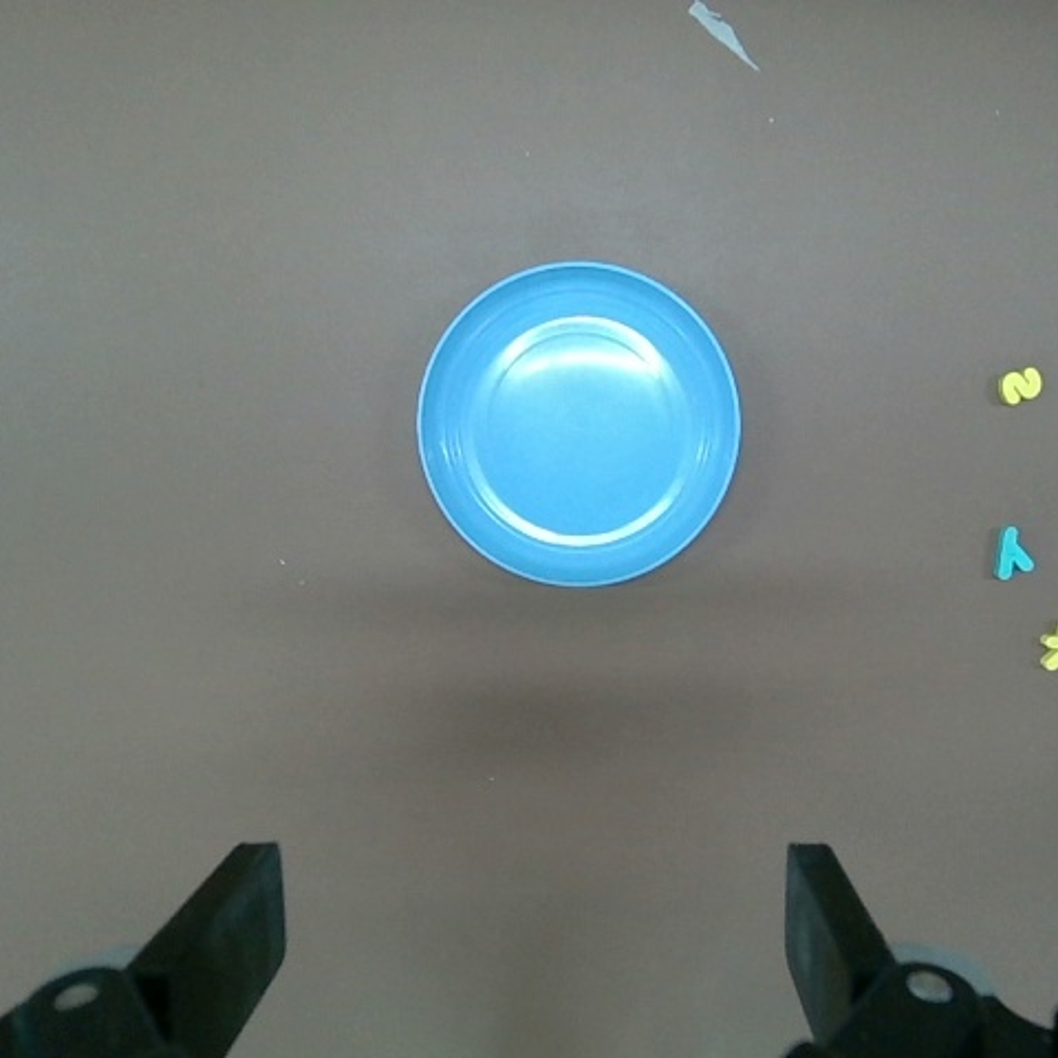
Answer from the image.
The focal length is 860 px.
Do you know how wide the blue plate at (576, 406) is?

about 19.6 cm

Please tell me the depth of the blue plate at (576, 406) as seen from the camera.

about 53.7 cm

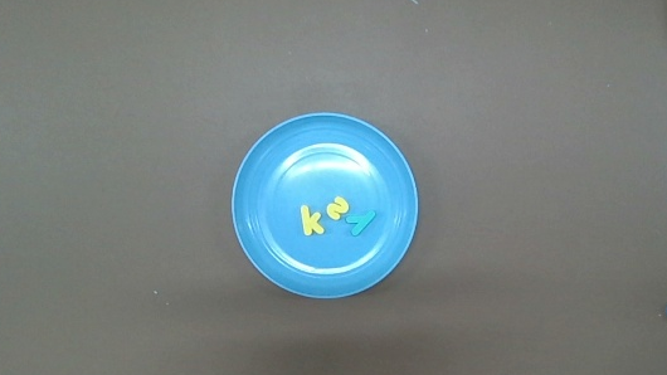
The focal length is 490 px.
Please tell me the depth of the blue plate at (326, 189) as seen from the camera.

about 53.4 cm

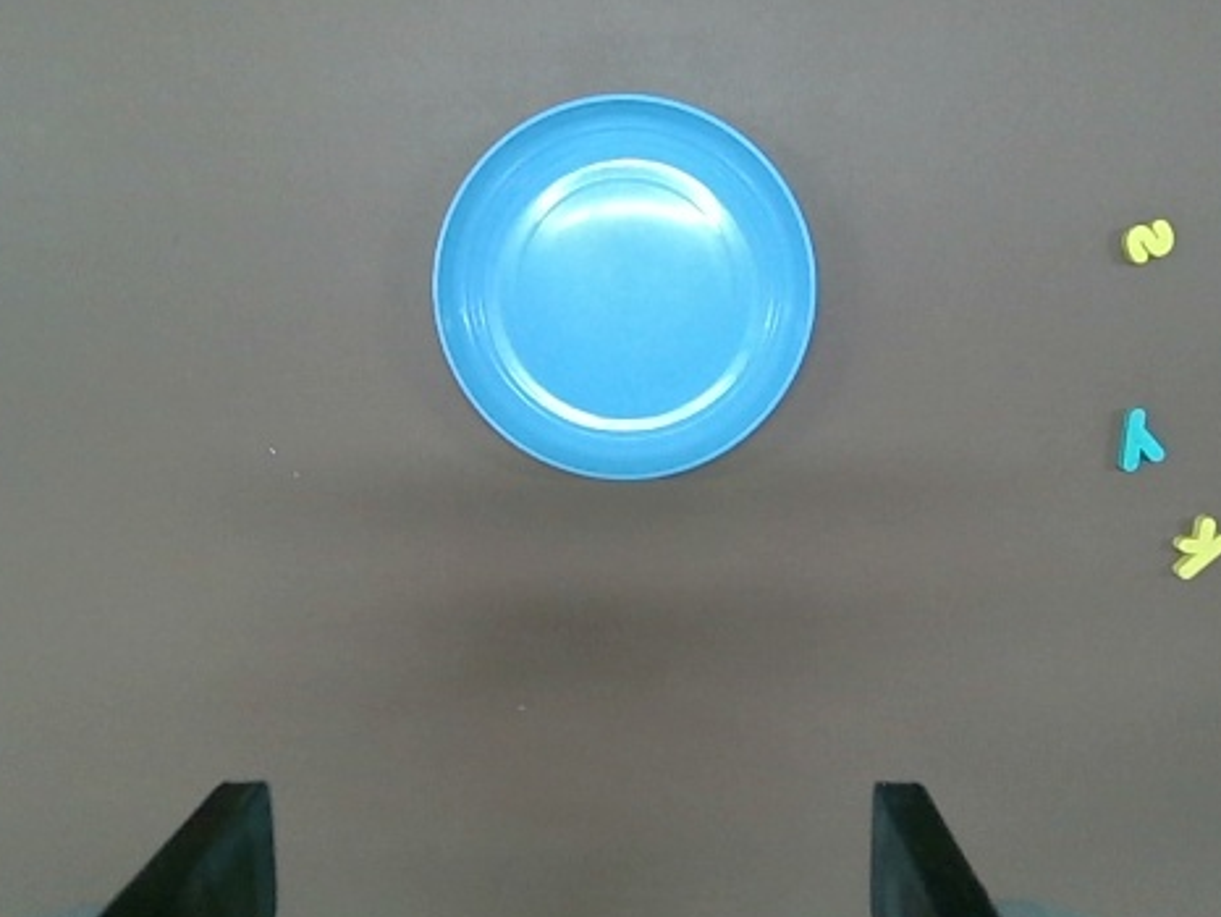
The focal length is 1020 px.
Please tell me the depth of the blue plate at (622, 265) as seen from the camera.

about 53.8 cm

